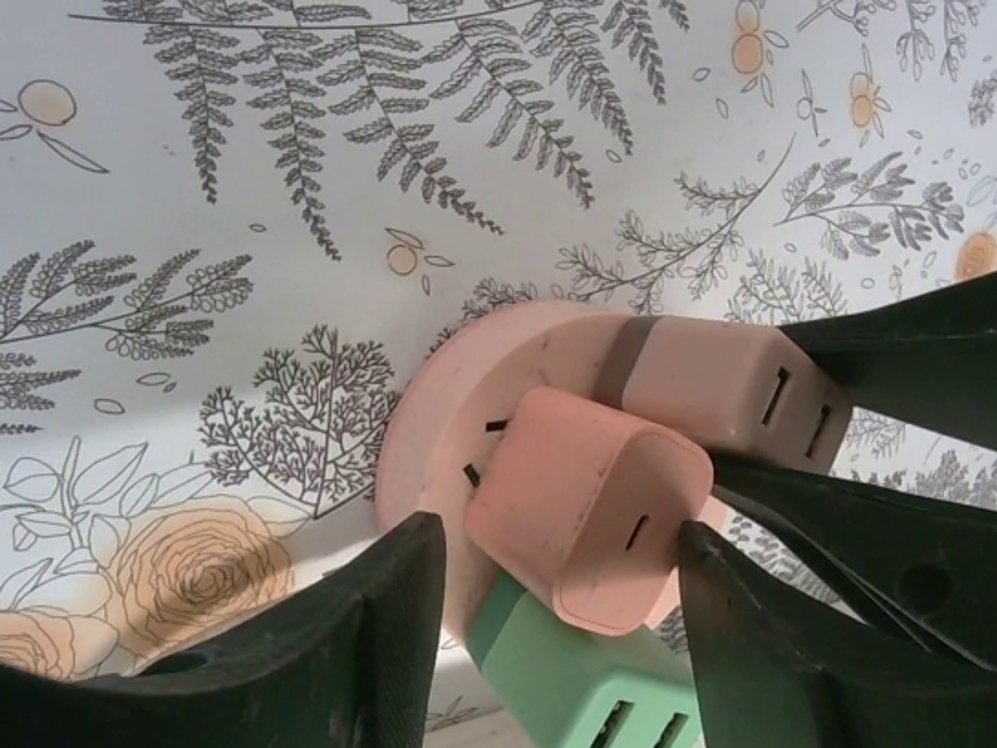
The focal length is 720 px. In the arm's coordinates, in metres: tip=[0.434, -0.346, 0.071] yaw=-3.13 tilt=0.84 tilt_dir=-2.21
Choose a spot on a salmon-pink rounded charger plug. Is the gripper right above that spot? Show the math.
Salmon-pink rounded charger plug: pixel (588, 503)
Spot straight below the gripper: (558, 530)
Offset right in the image ≈ -0.002 m
Offset up in the image ≈ 0.010 m
Image right, in the arm's axes = (cos(yaw), sin(yaw)) = (cos(-3.13), sin(-3.13)) = (-1.000, -0.012)
Image up, in the arm's axes = (-sin(yaw), cos(yaw)) = (0.012, -1.000)
Move = offset right × image right + offset up × image up = -0.002 × (-1.000, -0.012) + 0.010 × (0.012, -1.000) = (0.002, -0.010) m
Goal = tip + move = (0.434, -0.346) + (0.002, -0.010) = (0.436, -0.356) m
Length of the move = √(0.002² + (-0.010)²) = 0.010 m
Lined up (within 0.02 m)? 0.010 < 0.02, so yes
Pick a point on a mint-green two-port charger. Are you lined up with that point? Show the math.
Mint-green two-port charger: pixel (588, 705)
Spot straight below the gripper: (558, 530)
Offset right in the image ≈ -0.004 m
Offset up in the image ≈ -0.030 m
Image right, in the arm's axes = (cos(yaw), sin(yaw)) = (cos(-3.13), sin(-3.13)) = (-1.000, -0.012)
Image up, in the arm's axes = (-sin(yaw), cos(yaw)) = (0.012, -1.000)
Move = offset right × image right + offset up × image up = -0.004 × (-1.000, -0.012) + (-0.030) × (0.012, -1.000) = (0.004, 0.030) m
Goal = tip + move = (0.434, -0.346) + (0.004, 0.030) = (0.438, -0.316) m
Length of the move = √(0.004² + 0.030²) = 0.030 m
Lined up (within 0.02 m)? 0.030 ≥ 0.02, so no
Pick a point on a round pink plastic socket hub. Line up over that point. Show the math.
Round pink plastic socket hub: pixel (432, 394)
Spot straight below the gripper: (558, 530)
Offset right in the image ≈ -0.010 m
Offset up in the image ≈ 0.024 m
Image right, in the arm's axes = (cos(yaw), sin(yaw)) = (cos(-3.13), sin(-3.13)) = (-1.000, -0.012)
Image up, in the arm's axes = (-sin(yaw), cos(yaw)) = (0.012, -1.000)
Move = offset right × image right + offset up × image up = -0.010 × (-1.000, -0.012) + 0.024 × (0.012, -1.000) = (0.010, -0.024) m
Goal = tip + move = (0.434, -0.346) + (0.010, -0.024) = (0.444, -0.370) m
Length of the move = √(0.010² + (-0.024)²) = 0.026 m
Already lined up (within 0.02 m)? 0.026 ≥ 0.02, so no
